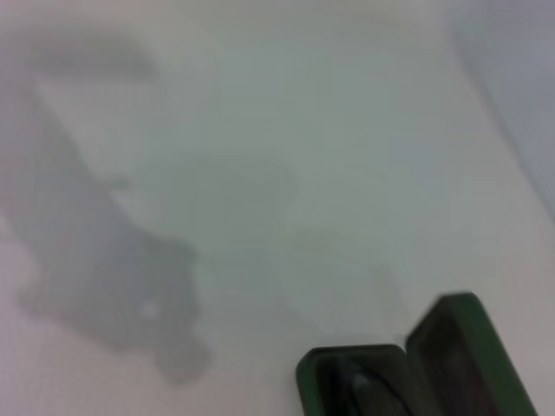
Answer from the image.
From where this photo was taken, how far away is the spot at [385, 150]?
That's 13.6 inches.
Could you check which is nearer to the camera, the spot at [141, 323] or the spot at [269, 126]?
The spot at [141, 323] is nearer the lens.
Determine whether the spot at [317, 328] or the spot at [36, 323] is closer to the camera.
The spot at [36, 323], it seems.
